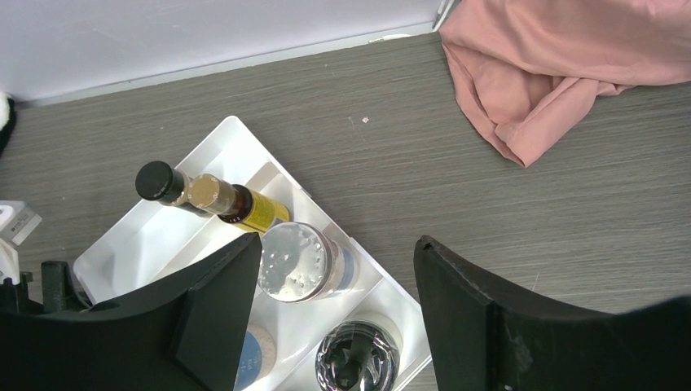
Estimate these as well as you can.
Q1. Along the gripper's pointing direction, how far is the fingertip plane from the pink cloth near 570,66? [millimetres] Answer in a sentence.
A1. The along-axis distance from the fingertips to the pink cloth near 570,66 works out to 234 millimetres.

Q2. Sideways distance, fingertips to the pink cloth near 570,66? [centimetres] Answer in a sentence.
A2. I need to move sideways to line up with the pink cloth near 570,66, and the move is 22.7 centimetres right.

